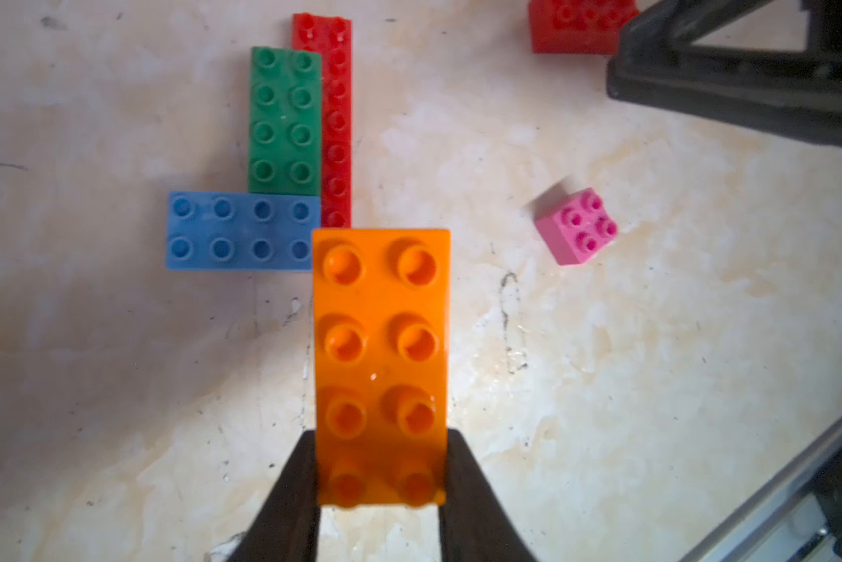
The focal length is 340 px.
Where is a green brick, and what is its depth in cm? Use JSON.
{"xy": [285, 72], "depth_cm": 15.3}
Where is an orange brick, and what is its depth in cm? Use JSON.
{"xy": [381, 271], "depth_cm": 7.2}
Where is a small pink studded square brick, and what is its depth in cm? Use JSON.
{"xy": [577, 229], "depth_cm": 19.4}
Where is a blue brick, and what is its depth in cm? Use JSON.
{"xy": [229, 231], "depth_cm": 14.3}
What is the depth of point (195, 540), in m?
0.168
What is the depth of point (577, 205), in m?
0.195
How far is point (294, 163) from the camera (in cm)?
14.7
